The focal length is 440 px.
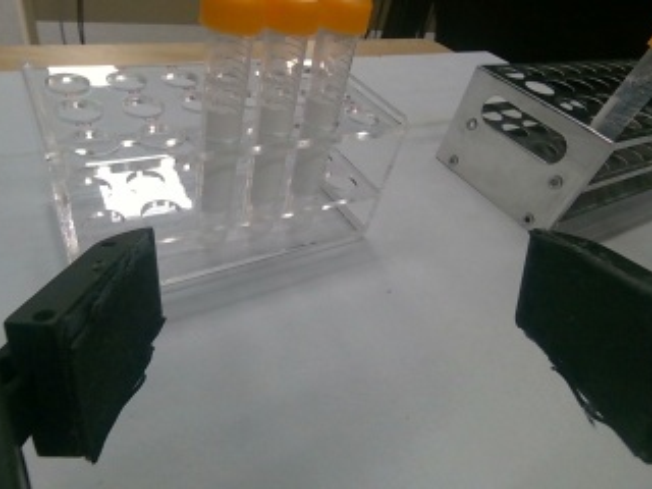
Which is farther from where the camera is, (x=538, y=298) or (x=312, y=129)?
(x=312, y=129)

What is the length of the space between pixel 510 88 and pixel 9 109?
1.061 ft

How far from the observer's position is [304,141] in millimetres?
186

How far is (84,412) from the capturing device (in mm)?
64

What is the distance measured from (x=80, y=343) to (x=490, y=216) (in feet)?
0.930

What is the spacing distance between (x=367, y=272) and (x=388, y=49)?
44.1 cm

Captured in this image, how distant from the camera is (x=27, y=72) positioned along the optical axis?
0.539 ft

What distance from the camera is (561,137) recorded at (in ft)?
0.927

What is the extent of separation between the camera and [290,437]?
0.160m

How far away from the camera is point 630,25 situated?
991mm

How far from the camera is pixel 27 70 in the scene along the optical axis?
0.545 ft

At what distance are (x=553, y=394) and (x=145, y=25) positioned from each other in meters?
1.595

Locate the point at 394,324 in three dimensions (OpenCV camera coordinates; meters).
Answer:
(0.032, 0.038, 0.213)

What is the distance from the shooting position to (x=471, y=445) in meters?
0.176

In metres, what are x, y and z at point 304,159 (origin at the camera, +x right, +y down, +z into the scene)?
(-0.010, -0.038, 0.197)

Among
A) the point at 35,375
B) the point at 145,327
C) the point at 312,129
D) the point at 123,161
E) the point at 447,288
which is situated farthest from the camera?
the point at 447,288

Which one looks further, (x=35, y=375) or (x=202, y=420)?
(x=202, y=420)
